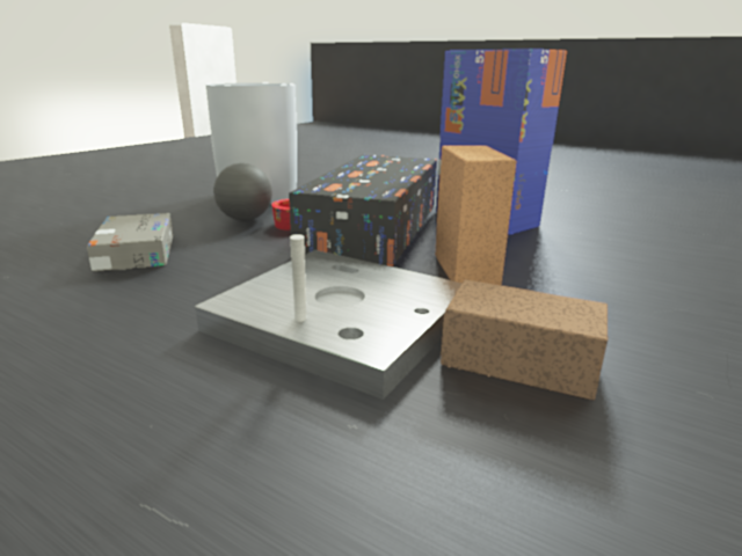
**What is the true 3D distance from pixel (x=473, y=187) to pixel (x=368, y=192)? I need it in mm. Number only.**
95

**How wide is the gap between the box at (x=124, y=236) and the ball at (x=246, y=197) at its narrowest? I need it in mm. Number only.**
48

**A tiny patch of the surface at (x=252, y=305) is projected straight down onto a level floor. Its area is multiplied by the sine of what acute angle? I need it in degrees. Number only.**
90

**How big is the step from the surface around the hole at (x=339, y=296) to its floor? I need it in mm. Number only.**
4

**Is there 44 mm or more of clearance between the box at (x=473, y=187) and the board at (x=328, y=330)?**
No.

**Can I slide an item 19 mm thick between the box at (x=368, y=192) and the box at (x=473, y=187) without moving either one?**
Yes.

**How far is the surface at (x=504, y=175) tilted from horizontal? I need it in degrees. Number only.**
90

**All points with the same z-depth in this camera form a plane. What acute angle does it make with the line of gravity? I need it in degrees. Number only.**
23

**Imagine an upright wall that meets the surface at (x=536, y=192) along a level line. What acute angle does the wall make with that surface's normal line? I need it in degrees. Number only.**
90

